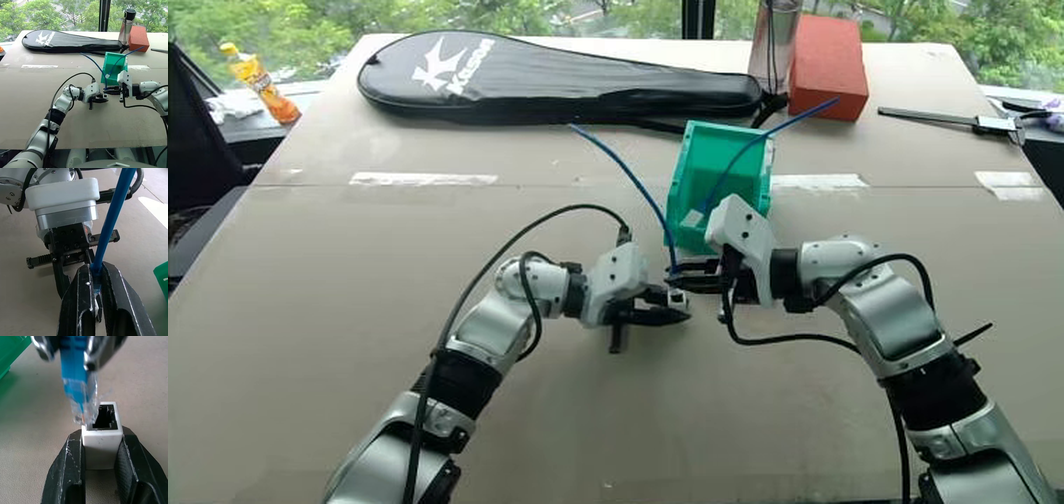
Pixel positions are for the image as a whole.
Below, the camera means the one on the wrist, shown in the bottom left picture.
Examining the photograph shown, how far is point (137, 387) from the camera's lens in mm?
134

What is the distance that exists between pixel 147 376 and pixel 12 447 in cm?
12.7

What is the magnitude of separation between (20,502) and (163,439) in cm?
9.2

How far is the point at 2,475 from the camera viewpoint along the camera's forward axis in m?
0.09

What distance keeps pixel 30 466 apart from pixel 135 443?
6.1 centimetres

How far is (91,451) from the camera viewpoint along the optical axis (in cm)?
7.7

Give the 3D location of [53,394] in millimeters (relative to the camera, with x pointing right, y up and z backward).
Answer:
(-25, 21, -131)

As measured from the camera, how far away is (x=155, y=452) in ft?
0.30

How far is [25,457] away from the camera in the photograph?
0.312 ft

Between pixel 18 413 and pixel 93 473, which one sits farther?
pixel 18 413

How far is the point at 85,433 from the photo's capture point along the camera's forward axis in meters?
0.07

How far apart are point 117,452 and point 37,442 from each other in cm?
5.3

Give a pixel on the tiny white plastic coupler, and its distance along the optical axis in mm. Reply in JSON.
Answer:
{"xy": [99, 435], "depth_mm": 70}

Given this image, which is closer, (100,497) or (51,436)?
(100,497)

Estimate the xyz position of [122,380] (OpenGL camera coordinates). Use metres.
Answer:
(0.034, 0.035, -0.141)

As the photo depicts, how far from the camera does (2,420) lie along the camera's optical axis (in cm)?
11.5

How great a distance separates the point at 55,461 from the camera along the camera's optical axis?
0.07 metres
